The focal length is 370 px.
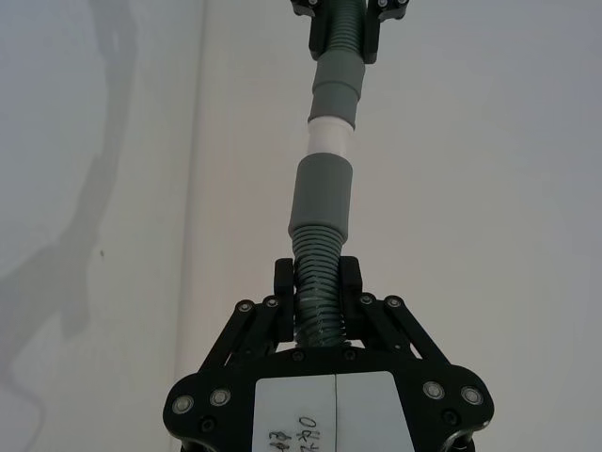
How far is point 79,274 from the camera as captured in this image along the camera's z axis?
250mm

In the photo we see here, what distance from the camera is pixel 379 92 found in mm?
519

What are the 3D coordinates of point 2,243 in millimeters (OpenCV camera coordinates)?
(-164, 10, 200)

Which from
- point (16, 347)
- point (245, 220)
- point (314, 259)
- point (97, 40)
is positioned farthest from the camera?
point (245, 220)

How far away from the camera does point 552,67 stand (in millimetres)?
509

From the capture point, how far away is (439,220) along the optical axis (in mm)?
468

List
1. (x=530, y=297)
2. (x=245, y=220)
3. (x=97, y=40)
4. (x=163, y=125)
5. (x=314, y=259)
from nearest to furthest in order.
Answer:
(x=314, y=259), (x=97, y=40), (x=163, y=125), (x=530, y=297), (x=245, y=220)

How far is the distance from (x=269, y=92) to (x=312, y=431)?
518 mm

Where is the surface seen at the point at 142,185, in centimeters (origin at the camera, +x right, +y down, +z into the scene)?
(-14.1, -3.6, 32.4)

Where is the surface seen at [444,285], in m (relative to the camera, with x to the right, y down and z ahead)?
(0.172, 0.073, 0.449)

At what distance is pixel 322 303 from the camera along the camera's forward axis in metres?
0.156

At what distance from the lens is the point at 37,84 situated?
225mm

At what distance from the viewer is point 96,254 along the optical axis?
266 mm

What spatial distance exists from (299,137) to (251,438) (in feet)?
1.559

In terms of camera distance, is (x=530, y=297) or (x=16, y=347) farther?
(x=530, y=297)

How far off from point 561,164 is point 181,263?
1.593ft

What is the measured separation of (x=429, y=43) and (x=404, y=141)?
0.519ft

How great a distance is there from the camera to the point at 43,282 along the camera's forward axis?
22.3 cm

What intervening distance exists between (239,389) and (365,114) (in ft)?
1.530

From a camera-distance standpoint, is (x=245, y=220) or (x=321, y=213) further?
(x=245, y=220)

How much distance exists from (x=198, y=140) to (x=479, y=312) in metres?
0.390

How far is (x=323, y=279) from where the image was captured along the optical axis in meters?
0.161

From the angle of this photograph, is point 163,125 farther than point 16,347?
Yes
